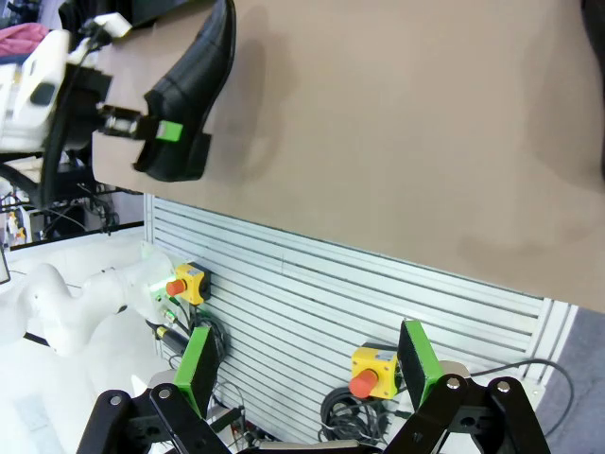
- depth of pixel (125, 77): 673 millimeters.
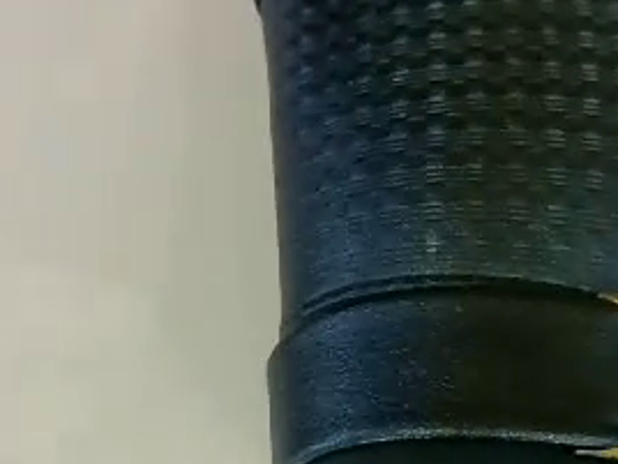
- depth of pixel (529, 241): 127 millimeters.
